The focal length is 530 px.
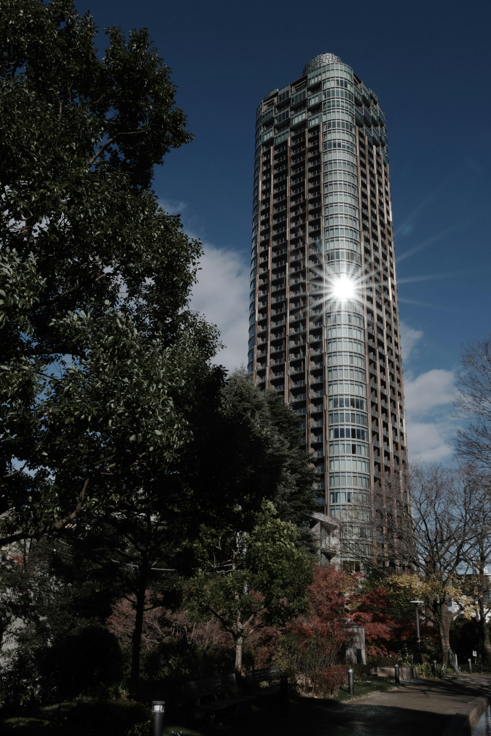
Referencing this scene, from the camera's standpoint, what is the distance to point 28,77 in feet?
37.3

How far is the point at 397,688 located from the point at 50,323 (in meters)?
19.0

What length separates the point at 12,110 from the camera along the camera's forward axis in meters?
8.66

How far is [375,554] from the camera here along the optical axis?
35.9 metres

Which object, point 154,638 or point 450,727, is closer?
point 450,727

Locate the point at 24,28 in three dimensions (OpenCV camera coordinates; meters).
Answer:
(-4.40, -6.76, 10.79)

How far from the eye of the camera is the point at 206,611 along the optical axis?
16.4 m

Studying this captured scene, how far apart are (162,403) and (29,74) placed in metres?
7.88

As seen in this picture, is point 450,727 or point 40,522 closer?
point 40,522

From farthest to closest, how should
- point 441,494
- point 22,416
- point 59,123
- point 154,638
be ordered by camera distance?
point 441,494
point 154,638
point 59,123
point 22,416

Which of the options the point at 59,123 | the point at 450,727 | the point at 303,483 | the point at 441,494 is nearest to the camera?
the point at 59,123

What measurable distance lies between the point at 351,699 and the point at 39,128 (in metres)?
17.2

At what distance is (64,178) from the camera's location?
910cm

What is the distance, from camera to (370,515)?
38.7 m

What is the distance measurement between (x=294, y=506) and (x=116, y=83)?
101ft

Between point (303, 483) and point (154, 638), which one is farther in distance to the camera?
point (303, 483)

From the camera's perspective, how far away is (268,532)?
16.6 meters

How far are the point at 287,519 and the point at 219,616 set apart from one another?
58.0 feet

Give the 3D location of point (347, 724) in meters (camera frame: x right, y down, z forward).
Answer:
(2.32, 8.13, 11.99)

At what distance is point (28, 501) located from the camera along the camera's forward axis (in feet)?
27.1

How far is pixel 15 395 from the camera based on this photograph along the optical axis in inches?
298

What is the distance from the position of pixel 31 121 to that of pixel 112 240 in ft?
7.37

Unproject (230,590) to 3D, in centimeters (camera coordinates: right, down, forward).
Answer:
(-44, 659, 1562)
